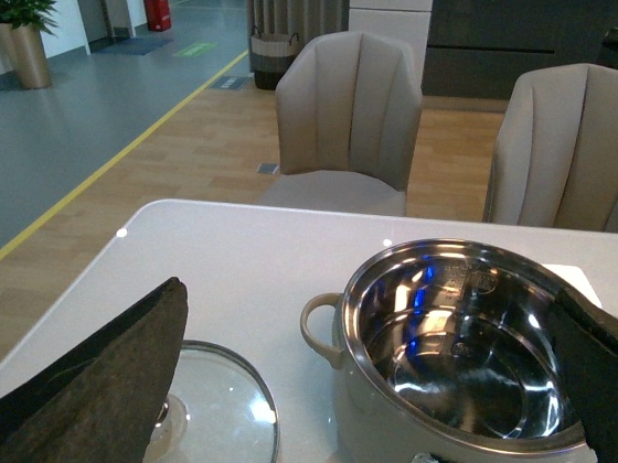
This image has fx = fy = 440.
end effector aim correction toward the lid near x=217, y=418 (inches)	left by 4.7 / down by 13.6
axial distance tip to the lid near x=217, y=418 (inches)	8.0
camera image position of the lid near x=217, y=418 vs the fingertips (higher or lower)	lower
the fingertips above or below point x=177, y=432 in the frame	above
